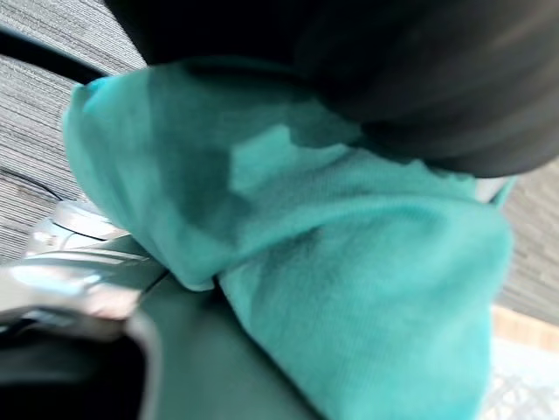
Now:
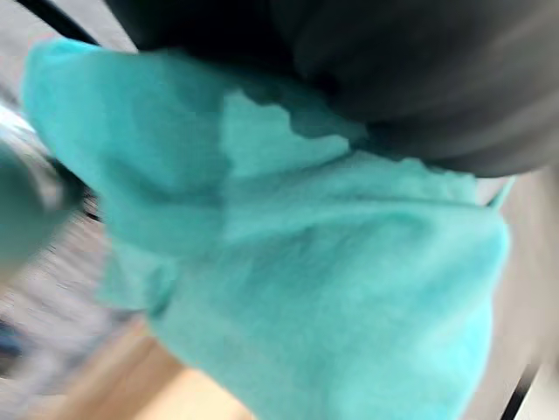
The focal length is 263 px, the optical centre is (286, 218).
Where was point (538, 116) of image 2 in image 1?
on the gripper
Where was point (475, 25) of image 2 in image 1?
on the gripper
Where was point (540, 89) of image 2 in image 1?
on the gripper
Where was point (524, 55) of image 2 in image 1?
on the gripper
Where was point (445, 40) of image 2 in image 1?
on the gripper
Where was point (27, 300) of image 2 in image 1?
hidden
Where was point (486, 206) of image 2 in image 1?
on the gripper
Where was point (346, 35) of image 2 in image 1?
on the gripper
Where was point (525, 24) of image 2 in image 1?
on the gripper
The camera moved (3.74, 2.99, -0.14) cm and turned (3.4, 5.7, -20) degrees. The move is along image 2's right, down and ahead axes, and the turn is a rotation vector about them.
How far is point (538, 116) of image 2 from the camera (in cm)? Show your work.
Same point in image 1: it moves with the camera, so can't triangulate
Depth by eye ≈ 5.5 cm
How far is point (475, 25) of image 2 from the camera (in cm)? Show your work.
Same point in image 1: it moves with the camera, so can't triangulate
Depth by eye ≈ 4.1 cm
